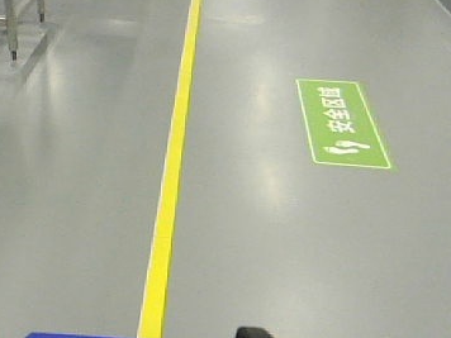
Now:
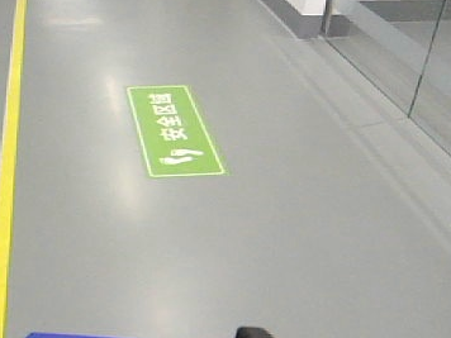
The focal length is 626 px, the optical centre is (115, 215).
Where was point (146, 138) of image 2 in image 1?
[312, 127]
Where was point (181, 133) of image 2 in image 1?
[349, 126]
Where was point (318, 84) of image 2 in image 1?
out of view
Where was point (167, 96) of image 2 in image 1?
[337, 91]
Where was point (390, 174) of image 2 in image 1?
out of view
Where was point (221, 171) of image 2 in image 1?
[387, 166]
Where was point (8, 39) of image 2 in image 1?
[182, 26]
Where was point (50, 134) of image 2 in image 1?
[217, 115]
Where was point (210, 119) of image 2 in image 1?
[380, 117]
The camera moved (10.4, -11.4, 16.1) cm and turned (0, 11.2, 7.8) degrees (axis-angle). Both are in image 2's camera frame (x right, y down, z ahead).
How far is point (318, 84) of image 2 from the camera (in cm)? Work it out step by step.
In image 1: out of view, so can't triangulate
Estimated depth ≈ 279.4 cm
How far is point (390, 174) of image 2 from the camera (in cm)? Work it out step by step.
In image 1: out of view, so can't triangulate
Estimated depth ≈ 217.5 cm
